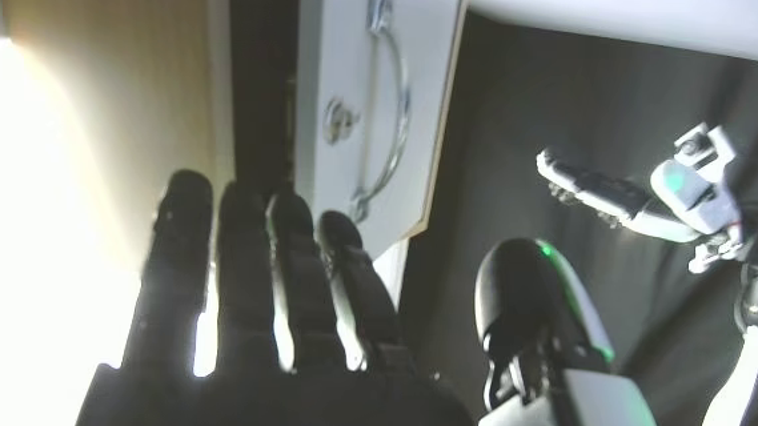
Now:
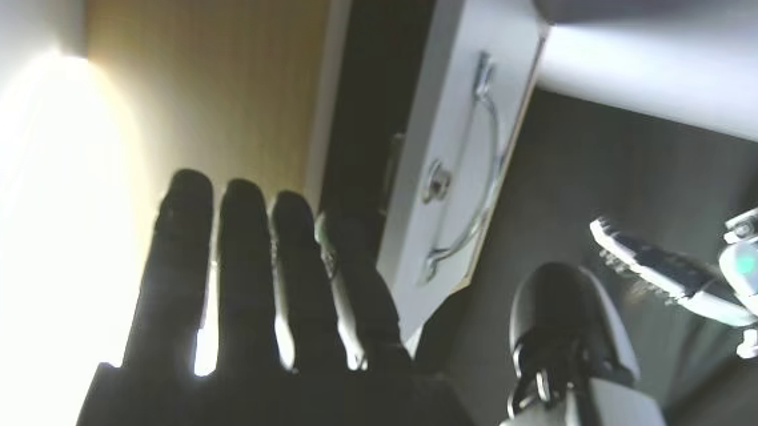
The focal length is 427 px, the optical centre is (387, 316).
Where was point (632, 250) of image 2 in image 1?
[571, 178]
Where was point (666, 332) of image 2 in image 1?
[640, 260]
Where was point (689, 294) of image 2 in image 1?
[631, 216]
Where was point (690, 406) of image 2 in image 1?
[671, 332]
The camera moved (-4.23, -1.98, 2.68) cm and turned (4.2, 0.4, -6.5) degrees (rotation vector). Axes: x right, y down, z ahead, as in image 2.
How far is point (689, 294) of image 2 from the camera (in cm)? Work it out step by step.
Match in image 1: (631, 216)
Lens distortion: too large to triangulate
Depth by eye ≈ 40.9 cm
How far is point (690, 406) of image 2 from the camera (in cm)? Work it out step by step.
Match in image 1: (671, 332)
Lens distortion: too large to triangulate
Depth by eye ≈ 85.6 cm
